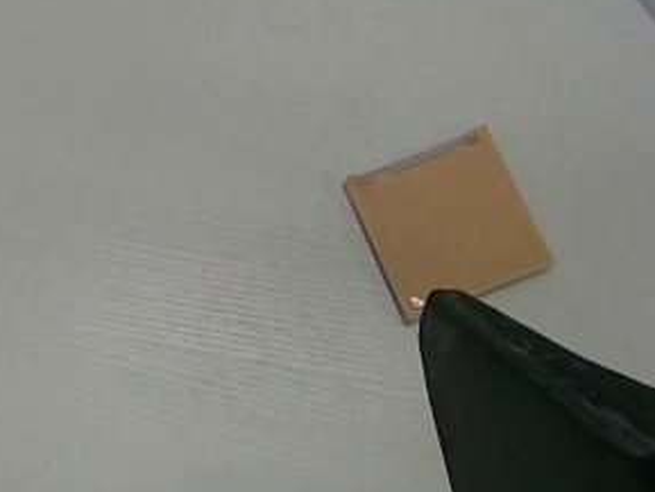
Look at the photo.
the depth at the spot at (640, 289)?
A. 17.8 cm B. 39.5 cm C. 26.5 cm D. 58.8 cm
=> B
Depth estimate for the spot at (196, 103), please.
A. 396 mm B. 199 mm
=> A
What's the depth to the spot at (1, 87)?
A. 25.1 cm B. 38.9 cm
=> B
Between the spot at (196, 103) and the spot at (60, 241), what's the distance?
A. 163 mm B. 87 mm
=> B
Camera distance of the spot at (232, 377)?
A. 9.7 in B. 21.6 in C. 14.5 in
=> C
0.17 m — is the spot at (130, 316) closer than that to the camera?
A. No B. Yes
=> A
